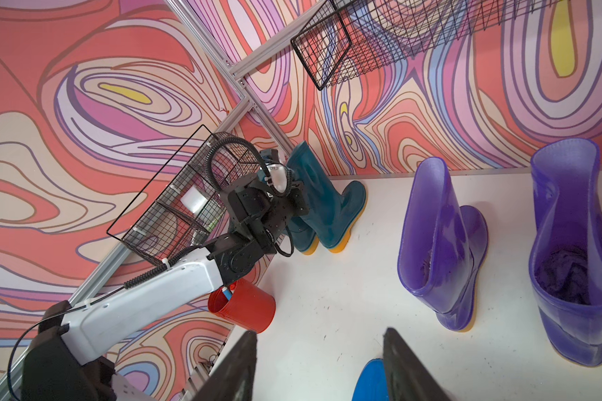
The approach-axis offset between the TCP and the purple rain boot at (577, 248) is 7.6 in.
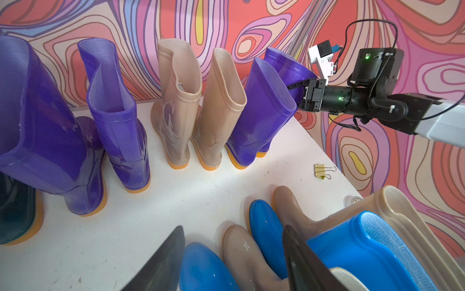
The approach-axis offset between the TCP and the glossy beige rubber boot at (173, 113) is 8.9 in.
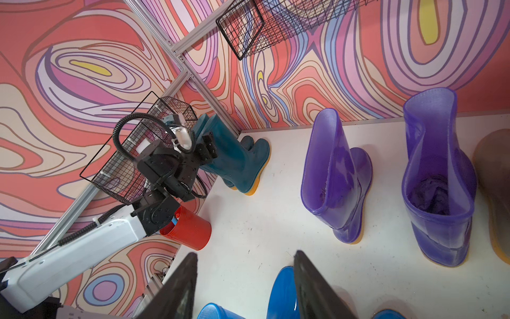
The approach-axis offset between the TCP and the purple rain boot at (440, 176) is 7.7 in.
